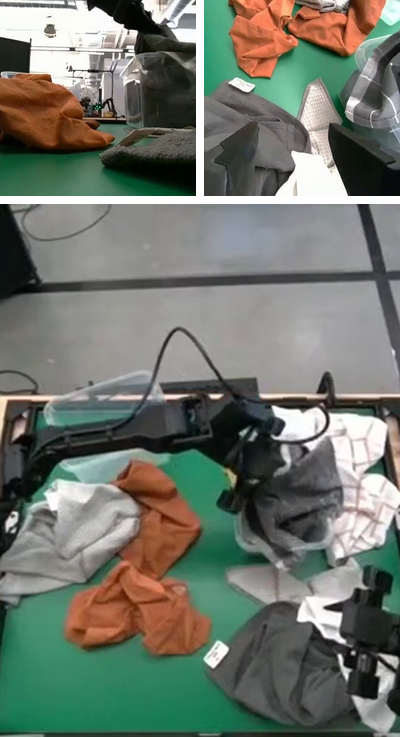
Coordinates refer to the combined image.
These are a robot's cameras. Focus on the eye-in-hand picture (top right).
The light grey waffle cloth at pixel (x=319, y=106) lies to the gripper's right.
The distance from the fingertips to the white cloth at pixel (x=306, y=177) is 20.2 centimetres.
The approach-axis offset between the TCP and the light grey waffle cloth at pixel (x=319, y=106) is 25.3 centimetres.
